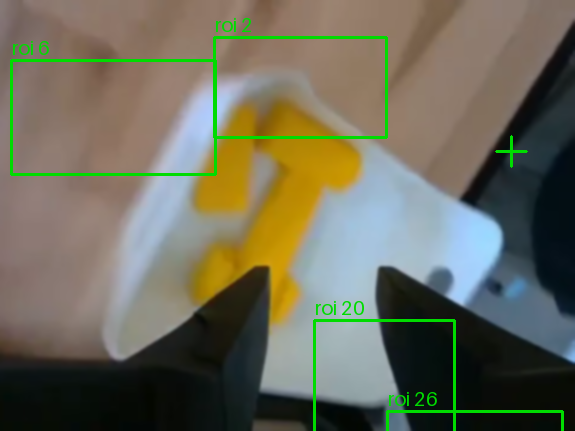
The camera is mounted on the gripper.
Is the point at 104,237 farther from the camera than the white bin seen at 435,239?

no

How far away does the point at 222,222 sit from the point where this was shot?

Roughly 24.1 cm.

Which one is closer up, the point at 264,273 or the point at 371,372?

That's the point at 264,273.

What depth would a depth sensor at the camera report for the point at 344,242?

It's about 28.5 cm away.

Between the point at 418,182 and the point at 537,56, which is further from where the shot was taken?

The point at 537,56 is further.

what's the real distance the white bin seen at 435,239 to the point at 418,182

It's about 6.0 cm.

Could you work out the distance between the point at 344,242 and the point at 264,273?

Just about 19.1 cm.

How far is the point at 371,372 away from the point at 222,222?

14.1 cm

